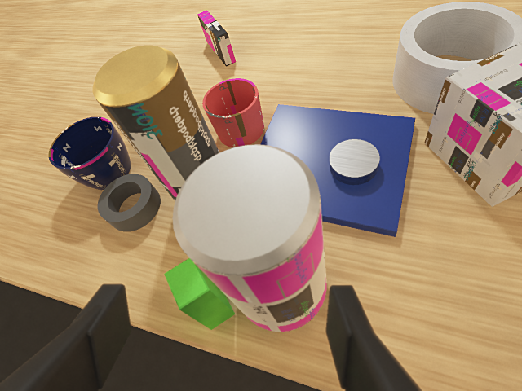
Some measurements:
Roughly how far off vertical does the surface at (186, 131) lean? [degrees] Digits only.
0
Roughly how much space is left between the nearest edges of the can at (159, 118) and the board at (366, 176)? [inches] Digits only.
0.3
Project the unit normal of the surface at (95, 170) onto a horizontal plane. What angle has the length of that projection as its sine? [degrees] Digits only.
85
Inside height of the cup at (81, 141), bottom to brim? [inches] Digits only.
1.6
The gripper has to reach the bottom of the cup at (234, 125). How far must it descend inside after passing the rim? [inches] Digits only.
1.6
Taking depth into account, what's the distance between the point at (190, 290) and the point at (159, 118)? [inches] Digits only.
4.0
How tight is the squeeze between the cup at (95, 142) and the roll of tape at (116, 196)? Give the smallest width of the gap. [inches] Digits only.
0.3
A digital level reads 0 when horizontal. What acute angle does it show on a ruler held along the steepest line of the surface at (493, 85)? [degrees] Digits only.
0
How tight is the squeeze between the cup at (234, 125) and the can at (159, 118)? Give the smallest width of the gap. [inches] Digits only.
1.1
